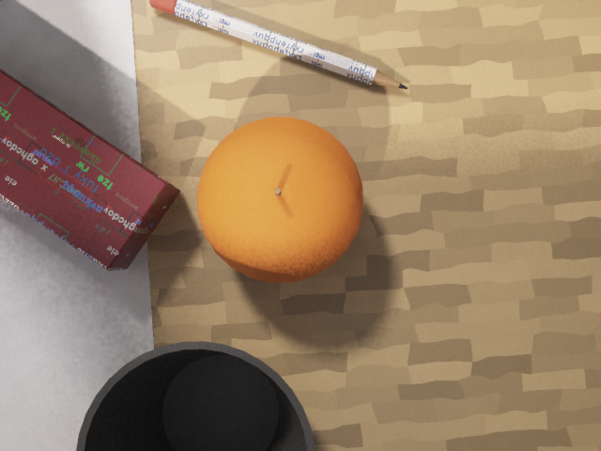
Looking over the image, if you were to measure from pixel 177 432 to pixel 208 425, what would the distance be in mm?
15

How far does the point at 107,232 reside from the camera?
30.9 centimetres

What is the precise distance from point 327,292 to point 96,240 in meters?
0.12

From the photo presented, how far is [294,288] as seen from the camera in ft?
1.13

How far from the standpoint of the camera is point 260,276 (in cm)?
29.8

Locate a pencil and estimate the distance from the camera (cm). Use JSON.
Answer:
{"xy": [276, 41], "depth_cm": 34.2}

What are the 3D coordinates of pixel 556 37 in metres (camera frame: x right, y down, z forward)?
(0.132, -0.097, 0.351)

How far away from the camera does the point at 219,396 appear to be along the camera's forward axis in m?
0.34

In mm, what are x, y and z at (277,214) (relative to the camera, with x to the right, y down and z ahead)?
(-9, -4, 277)

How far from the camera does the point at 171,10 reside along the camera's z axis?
344 millimetres

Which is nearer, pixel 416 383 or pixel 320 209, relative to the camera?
pixel 320 209

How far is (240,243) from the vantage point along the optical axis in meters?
0.28

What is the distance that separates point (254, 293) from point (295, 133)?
9.5 cm

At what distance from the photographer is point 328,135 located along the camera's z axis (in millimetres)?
298

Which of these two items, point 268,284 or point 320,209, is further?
point 268,284

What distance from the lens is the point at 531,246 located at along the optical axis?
346 mm

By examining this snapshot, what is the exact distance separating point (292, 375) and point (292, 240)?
0.306 ft

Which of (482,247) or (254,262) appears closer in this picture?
(254,262)
